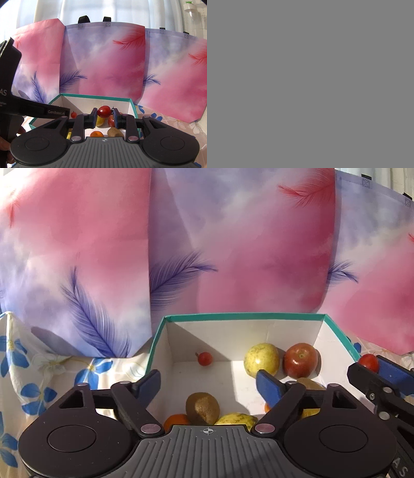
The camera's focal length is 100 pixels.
The range from the camera to the cherry tomato at (104, 111) is 14 cm.
When the spot at (146, 129) and the box at (95, 96) are compared by distance to the camera, the closer is the spot at (146, 129).
From the viewpoint of this photo, the spot at (134, 50) is 39 cm away.
The distance between the lens and the spot at (138, 107) is 48 cm.
From the lens, the spot at (165, 108) is about 40 cm away.
In this image, the depth of the spot at (151, 102) is roughly 45 cm.
The z-distance from the camera to the spot at (102, 74) is 44 cm.
The distance from the camera to the spot at (36, 84) is 41 cm.
